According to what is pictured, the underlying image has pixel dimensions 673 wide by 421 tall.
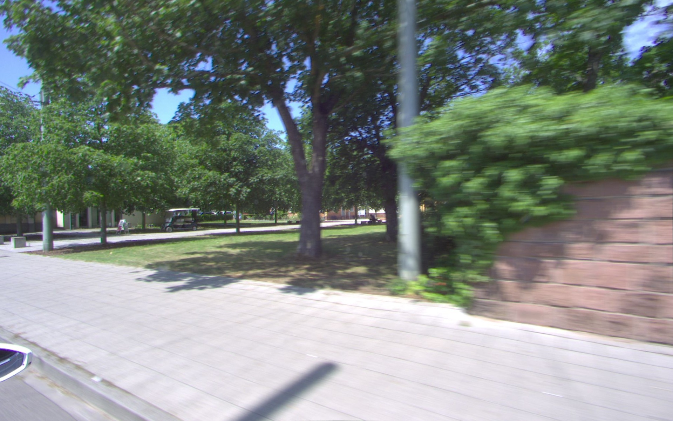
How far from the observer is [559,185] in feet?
11.0

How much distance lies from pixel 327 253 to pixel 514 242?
6235mm

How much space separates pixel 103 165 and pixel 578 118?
654 inches

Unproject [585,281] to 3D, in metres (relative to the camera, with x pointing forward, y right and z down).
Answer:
(3.48, 2.52, 0.63)

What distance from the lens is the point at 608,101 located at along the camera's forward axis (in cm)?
318

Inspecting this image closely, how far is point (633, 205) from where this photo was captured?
327 centimetres

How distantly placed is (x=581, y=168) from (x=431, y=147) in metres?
1.47

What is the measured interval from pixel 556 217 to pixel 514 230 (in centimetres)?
42

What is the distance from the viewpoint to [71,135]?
14.3m

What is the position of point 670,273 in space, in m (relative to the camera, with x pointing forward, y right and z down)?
(3.13, 3.04, 0.49)

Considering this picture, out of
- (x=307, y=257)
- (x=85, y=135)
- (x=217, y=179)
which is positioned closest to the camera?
(x=307, y=257)

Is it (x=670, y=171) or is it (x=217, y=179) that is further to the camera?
(x=217, y=179)

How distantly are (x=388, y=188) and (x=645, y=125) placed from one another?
11303 millimetres

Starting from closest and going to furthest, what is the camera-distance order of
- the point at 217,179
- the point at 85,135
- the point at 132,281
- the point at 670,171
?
the point at 670,171 → the point at 132,281 → the point at 85,135 → the point at 217,179

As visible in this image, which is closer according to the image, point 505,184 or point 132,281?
point 505,184

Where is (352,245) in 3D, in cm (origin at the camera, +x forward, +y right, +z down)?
(1354, 59, 109)

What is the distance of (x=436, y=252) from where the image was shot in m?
7.01

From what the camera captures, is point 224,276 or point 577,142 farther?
point 224,276

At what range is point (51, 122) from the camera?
14972 millimetres

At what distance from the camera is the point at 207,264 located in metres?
9.44

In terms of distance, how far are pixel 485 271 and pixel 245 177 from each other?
25008 mm

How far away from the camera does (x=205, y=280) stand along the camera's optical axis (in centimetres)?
687

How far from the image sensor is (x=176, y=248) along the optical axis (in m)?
13.4
